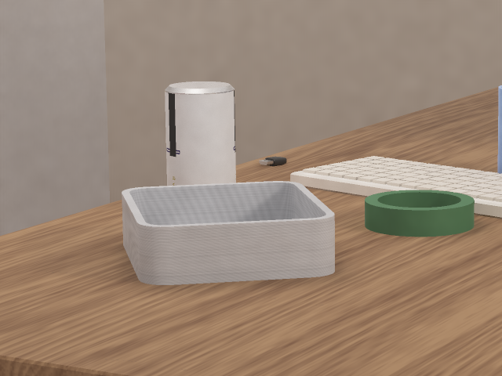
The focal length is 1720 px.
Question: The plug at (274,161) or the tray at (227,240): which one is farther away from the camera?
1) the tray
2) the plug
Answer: 2

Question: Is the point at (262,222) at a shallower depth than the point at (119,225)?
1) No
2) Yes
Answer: 2

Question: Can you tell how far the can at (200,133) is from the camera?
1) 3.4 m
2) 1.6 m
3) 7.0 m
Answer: 2

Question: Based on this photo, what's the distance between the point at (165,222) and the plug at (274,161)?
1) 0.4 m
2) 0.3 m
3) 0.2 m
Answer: 1

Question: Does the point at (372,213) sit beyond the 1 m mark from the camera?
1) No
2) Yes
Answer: 2

